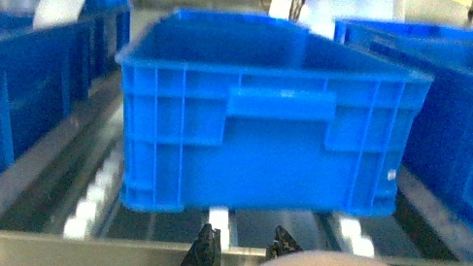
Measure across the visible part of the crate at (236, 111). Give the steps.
Actual size ~ 29.7 cm
Edge pixels: (124, 110), (414, 115)
Apparent size = sqrt((414 - 124)**2 + (115 - 110)**2) = 290 px
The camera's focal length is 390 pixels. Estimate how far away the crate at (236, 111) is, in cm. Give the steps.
Distance from the camera = focal length * actual size / apparent size = 390 * 29.7 / 290 = 39.9 cm
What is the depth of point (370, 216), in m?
0.458
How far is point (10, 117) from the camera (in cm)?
46.5
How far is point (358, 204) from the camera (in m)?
0.440
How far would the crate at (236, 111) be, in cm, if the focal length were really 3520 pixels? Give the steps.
Distance from the camera = focal length * actual size / apparent size = 3520 * 29.7 / 290 = 360.5 cm
